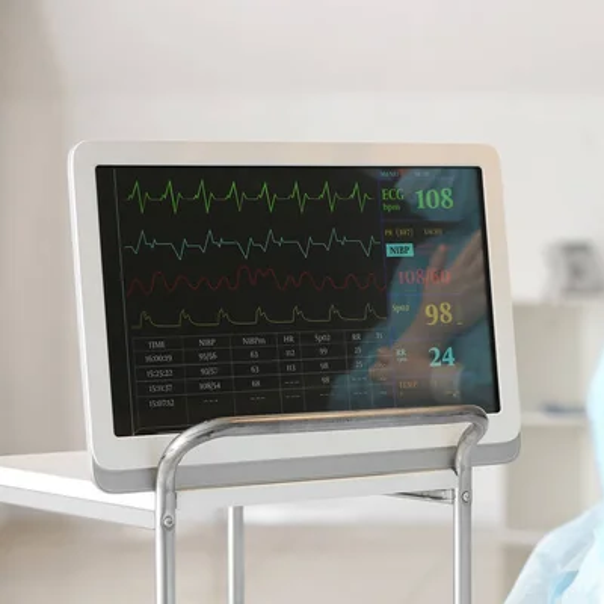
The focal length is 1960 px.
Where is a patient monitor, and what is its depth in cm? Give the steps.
Location: (287, 302)
Endpoints: (79, 302), (508, 302)
Size in pixels = 508 − 79 = 429 px
Real size ≈ 38.0 cm
Distance from the camera = focal length × real size ÷ size in pixels = 1960 × 38.0 ÷ 429 = 173.6 cm
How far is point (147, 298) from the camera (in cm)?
168.4
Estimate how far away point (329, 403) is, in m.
1.731
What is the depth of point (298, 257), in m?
1.749
